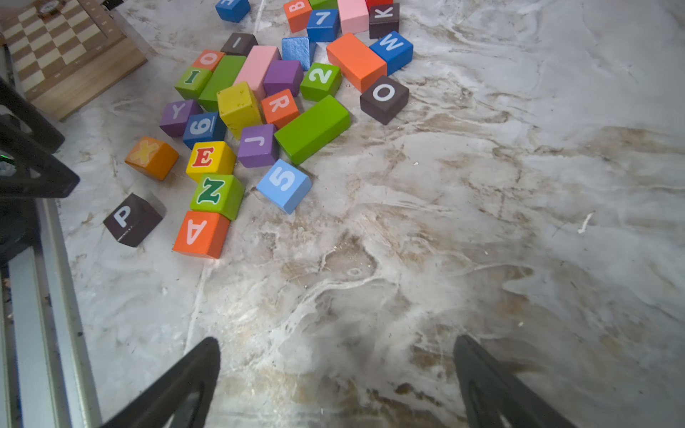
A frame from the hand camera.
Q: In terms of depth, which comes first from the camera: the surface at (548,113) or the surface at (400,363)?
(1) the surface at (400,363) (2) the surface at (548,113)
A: (1) the surface at (400,363)
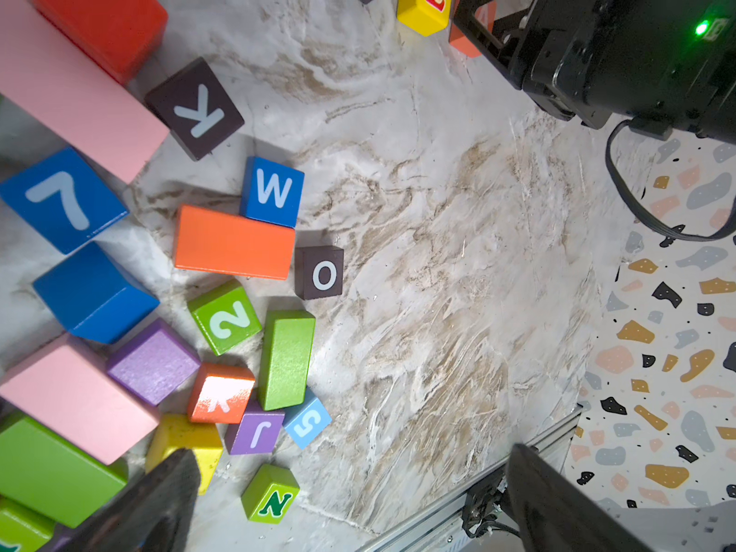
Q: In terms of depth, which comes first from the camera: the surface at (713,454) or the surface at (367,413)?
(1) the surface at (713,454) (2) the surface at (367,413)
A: (2) the surface at (367,413)
